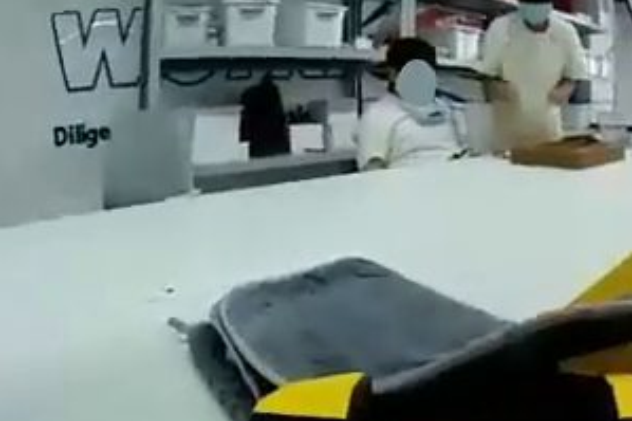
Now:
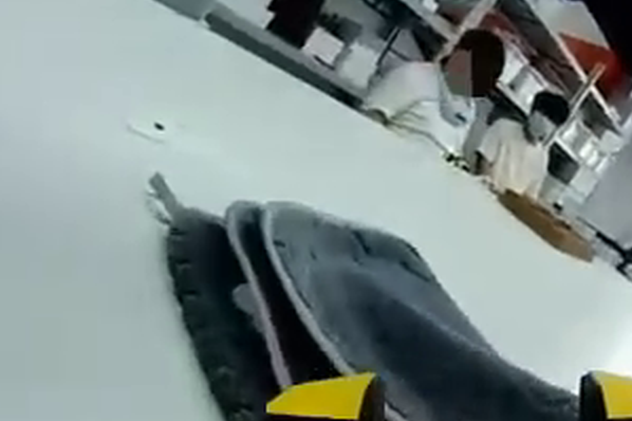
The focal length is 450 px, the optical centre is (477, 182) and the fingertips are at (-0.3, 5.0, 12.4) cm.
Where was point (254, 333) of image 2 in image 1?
[244, 382]
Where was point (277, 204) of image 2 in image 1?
[230, 291]
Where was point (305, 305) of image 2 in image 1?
[252, 350]
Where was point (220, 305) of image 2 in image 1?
[226, 369]
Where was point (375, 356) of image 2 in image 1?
[325, 363]
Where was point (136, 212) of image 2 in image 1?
[165, 347]
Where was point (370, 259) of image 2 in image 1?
[326, 286]
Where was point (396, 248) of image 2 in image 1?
[347, 266]
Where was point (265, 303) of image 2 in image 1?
[239, 359]
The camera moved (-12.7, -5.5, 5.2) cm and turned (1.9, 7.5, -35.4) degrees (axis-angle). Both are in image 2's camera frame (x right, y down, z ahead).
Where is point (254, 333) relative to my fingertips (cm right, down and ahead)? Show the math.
Same point in image 1: (244, 382)
Lens distortion: too large to triangulate
Estimated depth ≈ 16.1 cm
Right of the camera ≈ -9.2 cm
Down from the camera ≈ 6.2 cm
Offset = (right, down, depth) - fingertips = (-9.2, 6.2, 16.1) - (-0.3, 5.0, 12.4) = (-8.9, 1.2, 3.7) cm
Is that point where the fingertips would close? no
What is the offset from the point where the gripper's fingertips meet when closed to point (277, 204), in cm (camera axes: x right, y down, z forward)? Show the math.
Same point in image 1: (230, 291)
Lens distortion: too large to triangulate
Estimated depth ≈ 22.6 cm
Right of the camera ≈ -10.8 cm
Down from the camera ≈ 1.2 cm
Offset = (right, down, depth) - fingertips = (-10.8, 1.2, 22.6) - (-0.3, 5.0, 12.4) = (-10.5, -3.8, 10.2) cm
Is that point where the fingertips would close? no
